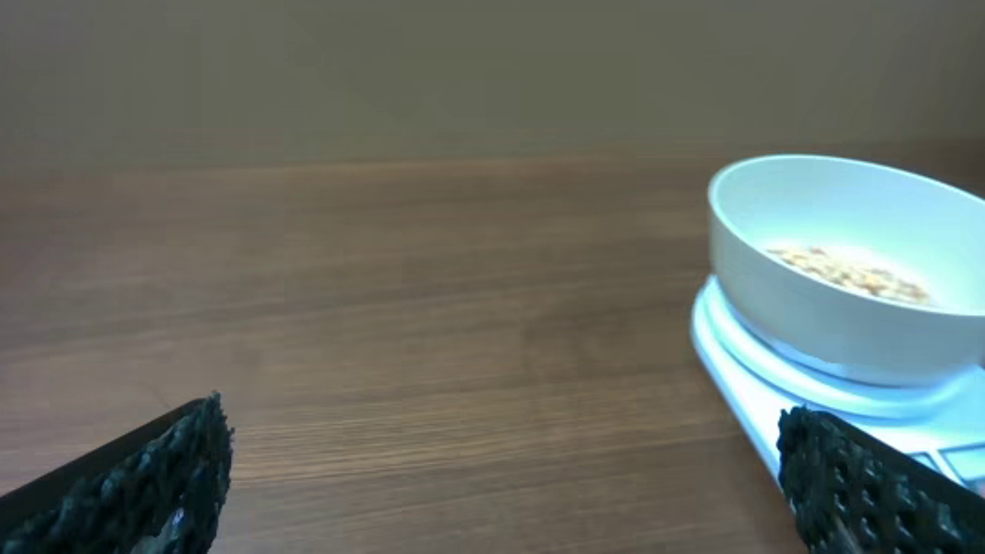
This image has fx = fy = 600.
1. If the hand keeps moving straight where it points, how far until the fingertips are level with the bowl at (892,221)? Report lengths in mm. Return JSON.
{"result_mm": 267}
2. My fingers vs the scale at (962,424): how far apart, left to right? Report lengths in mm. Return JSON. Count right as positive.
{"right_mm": 223}
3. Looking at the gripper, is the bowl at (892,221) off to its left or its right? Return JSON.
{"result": "right"}
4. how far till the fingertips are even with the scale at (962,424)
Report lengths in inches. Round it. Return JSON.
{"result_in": 6}
